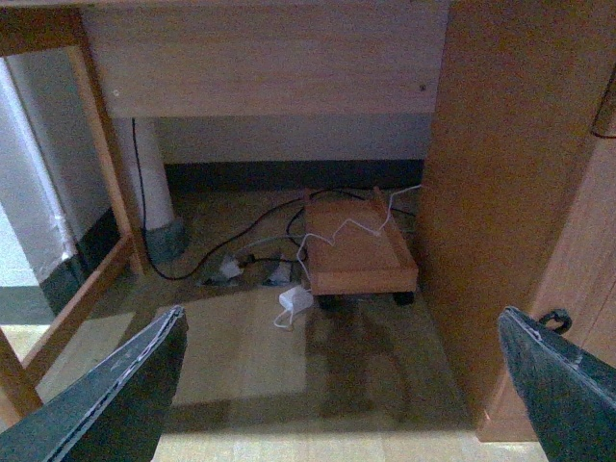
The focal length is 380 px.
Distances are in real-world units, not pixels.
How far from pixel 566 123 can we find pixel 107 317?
95.3 centimetres

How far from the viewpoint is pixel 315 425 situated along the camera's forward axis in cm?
65.6

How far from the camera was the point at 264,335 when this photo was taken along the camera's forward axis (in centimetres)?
83.9

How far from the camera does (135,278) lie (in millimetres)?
1016

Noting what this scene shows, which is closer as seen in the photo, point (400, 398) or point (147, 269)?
point (400, 398)

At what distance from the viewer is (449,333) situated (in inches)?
29.67

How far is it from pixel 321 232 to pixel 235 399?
530 millimetres

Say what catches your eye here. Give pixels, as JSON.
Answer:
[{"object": "wheeled board", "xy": [355, 255]}]

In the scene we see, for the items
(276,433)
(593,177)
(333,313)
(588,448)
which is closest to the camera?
(588,448)

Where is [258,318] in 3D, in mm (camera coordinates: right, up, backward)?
(-115, -190, -884)

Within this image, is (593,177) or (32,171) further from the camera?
(32,171)

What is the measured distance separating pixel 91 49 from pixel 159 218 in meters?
0.43

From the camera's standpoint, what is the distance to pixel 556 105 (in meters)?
0.44

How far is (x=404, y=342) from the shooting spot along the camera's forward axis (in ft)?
2.67

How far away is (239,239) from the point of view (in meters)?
1.17

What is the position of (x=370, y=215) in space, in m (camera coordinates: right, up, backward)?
(0.189, 0.063, -1.176)

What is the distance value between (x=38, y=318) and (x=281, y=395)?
0.59 metres

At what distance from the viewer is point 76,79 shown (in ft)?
2.70
